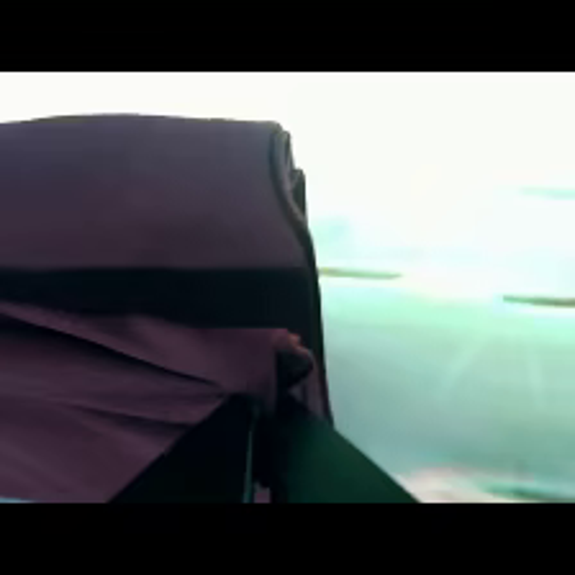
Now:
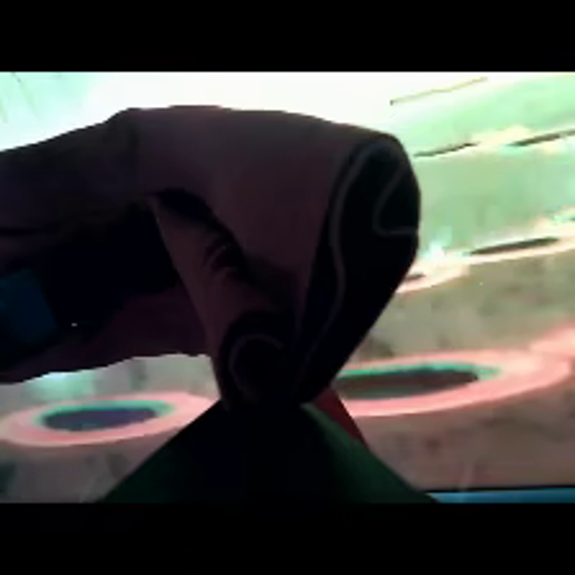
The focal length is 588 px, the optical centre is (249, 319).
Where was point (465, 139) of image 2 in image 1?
out of view
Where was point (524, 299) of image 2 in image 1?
out of view
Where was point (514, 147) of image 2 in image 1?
out of view
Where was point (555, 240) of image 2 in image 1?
out of view
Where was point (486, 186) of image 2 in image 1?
out of view
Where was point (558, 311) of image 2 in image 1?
out of view
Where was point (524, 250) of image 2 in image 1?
out of view
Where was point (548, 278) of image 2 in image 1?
out of view
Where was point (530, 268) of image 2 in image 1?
out of view
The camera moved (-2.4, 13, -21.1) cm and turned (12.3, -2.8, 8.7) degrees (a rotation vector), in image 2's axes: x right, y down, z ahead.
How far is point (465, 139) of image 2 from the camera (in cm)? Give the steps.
In image 1: out of view, so can't triangulate
Depth by eye ≈ 37.8 cm
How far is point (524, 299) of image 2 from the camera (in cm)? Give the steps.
In image 1: out of view, so can't triangulate
Depth by eye ≈ 40.0 cm
